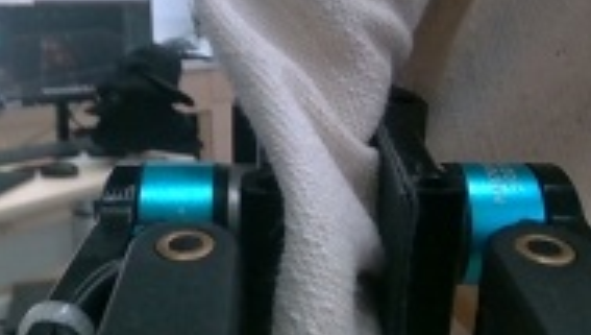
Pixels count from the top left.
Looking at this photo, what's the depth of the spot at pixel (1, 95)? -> 190.4 cm
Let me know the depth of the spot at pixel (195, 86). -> 308.2 cm
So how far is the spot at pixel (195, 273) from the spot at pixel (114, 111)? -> 180.5 cm
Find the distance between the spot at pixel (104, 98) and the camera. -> 180.5 cm
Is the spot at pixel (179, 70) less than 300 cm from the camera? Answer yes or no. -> Yes
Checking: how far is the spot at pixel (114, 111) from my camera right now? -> 180.4 cm
